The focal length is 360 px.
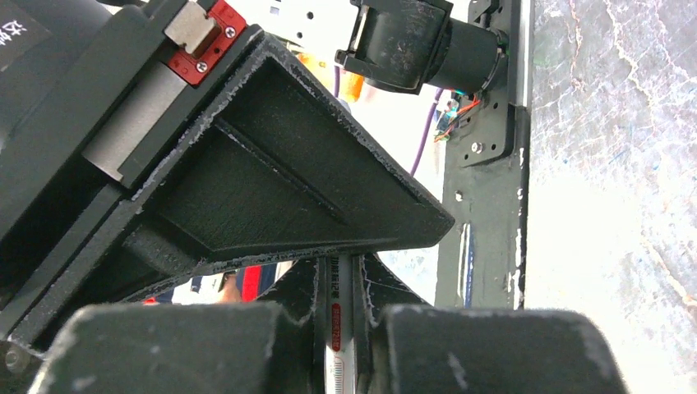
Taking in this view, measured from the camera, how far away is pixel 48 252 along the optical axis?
0.291 ft

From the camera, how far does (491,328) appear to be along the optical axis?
3.3 cm

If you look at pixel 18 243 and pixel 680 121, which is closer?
pixel 18 243

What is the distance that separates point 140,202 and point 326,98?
0.171 feet

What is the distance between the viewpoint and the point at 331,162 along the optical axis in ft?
0.332

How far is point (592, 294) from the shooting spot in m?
0.222

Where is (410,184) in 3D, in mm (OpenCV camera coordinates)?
(20, -4, 109)

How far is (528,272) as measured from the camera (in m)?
0.272

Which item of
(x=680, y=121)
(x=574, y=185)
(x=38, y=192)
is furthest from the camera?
(x=574, y=185)

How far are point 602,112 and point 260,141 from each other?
0.796ft

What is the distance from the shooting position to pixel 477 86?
336 mm

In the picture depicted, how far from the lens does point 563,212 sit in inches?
9.88

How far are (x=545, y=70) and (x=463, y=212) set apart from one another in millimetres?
144

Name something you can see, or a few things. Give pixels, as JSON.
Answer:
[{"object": "red band", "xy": [336, 316]}]

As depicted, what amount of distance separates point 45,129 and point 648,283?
264 millimetres

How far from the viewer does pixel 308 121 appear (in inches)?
3.76

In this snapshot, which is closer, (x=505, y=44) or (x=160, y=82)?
(x=160, y=82)

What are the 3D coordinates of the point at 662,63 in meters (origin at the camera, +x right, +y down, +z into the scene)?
(0.183, -0.078, 0.204)
